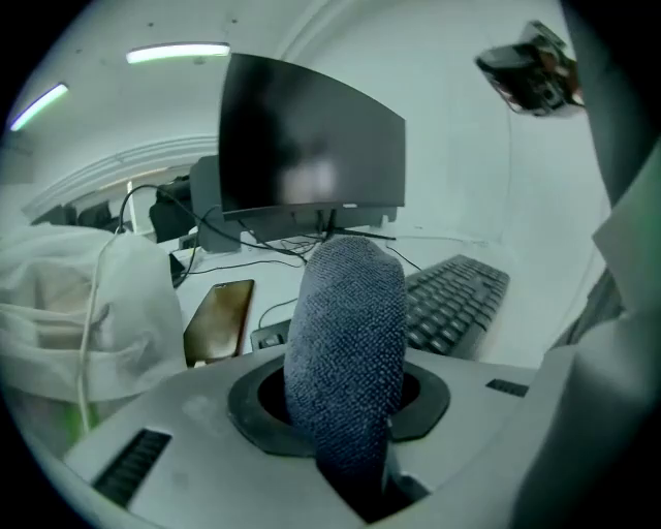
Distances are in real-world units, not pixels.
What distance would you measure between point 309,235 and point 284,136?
11.63 inches

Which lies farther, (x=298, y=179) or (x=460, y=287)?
(x=298, y=179)

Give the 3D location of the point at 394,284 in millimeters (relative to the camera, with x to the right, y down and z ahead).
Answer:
(30, 10, 73)

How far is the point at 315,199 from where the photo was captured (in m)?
0.340

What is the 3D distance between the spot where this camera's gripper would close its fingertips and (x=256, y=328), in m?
0.104

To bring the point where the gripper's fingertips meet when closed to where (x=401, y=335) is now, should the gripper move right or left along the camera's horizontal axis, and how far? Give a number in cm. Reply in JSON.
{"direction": "right", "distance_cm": 2.3}

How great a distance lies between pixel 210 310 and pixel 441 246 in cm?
60.5

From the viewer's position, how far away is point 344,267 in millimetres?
75

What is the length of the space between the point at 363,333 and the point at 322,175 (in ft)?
1.173

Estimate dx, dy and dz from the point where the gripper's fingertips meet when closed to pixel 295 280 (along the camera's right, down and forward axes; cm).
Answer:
(-6.8, -2.4, 14.6)

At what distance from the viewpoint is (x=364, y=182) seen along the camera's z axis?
0.414 m

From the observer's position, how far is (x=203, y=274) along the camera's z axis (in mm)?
262

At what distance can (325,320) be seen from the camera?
6.5cm

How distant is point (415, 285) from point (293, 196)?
0.918ft

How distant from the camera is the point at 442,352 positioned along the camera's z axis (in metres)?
0.106

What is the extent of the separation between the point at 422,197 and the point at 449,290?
2.641 feet

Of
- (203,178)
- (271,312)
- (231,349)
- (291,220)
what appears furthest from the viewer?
(291,220)

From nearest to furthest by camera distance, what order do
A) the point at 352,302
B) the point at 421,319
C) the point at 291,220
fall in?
the point at 352,302 → the point at 421,319 → the point at 291,220

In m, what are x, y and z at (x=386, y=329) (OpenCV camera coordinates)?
(0.024, 0.028, 0.062)

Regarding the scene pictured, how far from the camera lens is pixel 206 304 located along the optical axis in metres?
0.172

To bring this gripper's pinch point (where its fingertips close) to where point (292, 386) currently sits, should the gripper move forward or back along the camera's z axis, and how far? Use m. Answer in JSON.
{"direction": "back", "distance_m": 0.050}

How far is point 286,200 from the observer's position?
300 mm

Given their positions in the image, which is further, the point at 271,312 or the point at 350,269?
the point at 271,312

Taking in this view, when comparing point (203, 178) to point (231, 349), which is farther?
point (203, 178)

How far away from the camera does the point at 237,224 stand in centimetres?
35.5

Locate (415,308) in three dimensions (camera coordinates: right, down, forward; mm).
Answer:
(92, 50, 156)

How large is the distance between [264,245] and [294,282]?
8.22 inches
